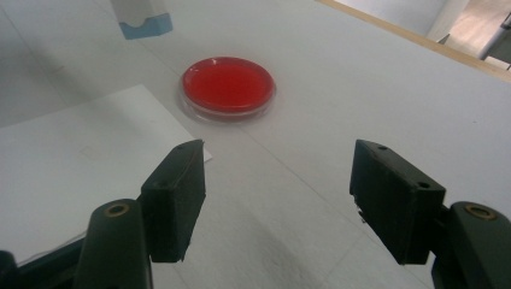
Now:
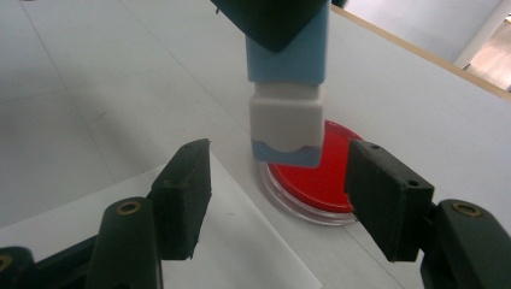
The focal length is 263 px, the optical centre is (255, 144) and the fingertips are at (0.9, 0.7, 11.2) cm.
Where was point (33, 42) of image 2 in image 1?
[3, 22]
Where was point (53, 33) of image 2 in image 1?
[20, 15]
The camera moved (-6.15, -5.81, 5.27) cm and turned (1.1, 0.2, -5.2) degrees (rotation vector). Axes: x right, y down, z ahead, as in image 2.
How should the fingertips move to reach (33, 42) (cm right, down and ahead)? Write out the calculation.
Match in image 1: (3, 22)
Lens distortion: small
Without the rotation = (3, 22) rotated by (-1.1, -0.2, 5.2) degrees = (15, 6)
Parallax in y = 6 - 42 = -36 px
Pixels from centre = 6 - 144 = -138 px
Depth = (focal length × move down - pixels from centre × move ahead) / parallax = (263 × (-5.81) - (-138) × 5.27) / (-36) = (-1528.03 - (-727.26)) / (-36) = -800.77 / (-36) = 22.2 cm
Right of the camera ≈ -18.9 cm
Down from the camera ≈ -8.7 cm
From the fingertips = (right, down, depth) - fingertips = (-18.9, -8.7, 22.2) - (0.9, 0.7, 11.2) = (-19.8, -9.4, 11.0) cm
Between the fingers? no
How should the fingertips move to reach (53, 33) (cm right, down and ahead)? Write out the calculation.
Match in image 1: (20, 15)
Lens distortion: small
Without the rotation = (20, 15) rotated by (-1.1, -0.2, 5.2) degrees = (33, 0)
Parallax in y = 0 - 33 = -33 px
Pixels from centre = 0 - 144 = -144 px
Depth = (focal length × move down - pixels from centre × move ahead) / parallax = (263 × (-5.81) - (-144) × 5.27) / (-33) = (-1528.03 - (-758.88)) / (-33) = -769.15 / (-33) = 23.3 cm
Right of the camera ≈ -18.0 cm
Down from the camera ≈ -10.0 cm
From the fingertips = (right, down, depth) - fingertips = (-18.0, -10.0, 23.3) - (0.9, 0.7, 11.2) = (-18.9, -10.7, 12.1) cm
Between the fingers? no
